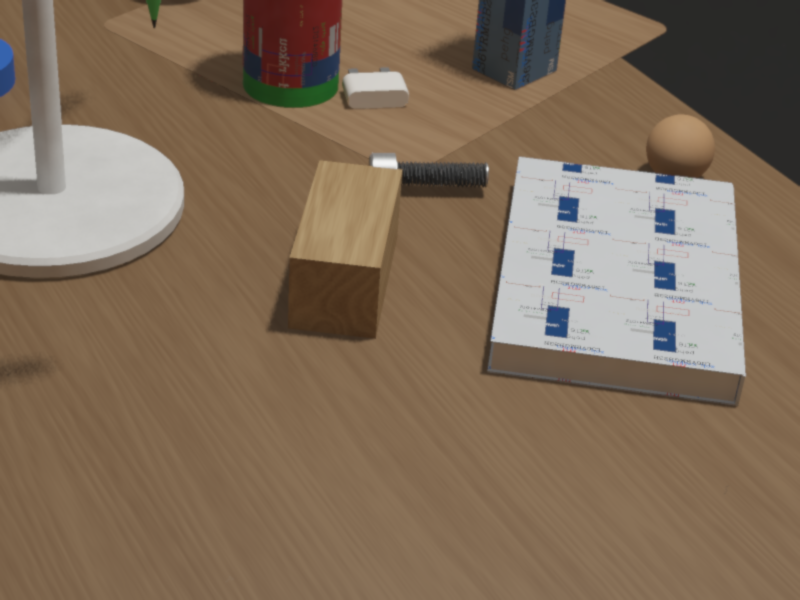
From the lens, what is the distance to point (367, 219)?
2.834 ft

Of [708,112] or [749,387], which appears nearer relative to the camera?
[749,387]

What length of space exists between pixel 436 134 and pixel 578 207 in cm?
14.1

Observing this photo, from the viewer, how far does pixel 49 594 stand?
690 millimetres

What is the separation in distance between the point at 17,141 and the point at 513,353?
0.349 m

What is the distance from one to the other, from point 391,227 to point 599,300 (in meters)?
0.121

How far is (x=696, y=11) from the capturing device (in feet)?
9.036

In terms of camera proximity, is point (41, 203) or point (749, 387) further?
point (41, 203)

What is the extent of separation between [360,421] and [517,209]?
0.196m

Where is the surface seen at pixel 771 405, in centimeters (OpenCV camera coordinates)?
(19.4, 5.5, 82.8)

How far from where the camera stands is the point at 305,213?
865mm

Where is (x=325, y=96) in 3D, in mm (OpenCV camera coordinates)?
(-50, -136, 1061)

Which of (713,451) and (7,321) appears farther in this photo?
(7,321)

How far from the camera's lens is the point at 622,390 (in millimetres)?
831

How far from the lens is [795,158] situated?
235.6 cm

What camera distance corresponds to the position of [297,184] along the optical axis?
97.7 cm

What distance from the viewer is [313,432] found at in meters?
0.788
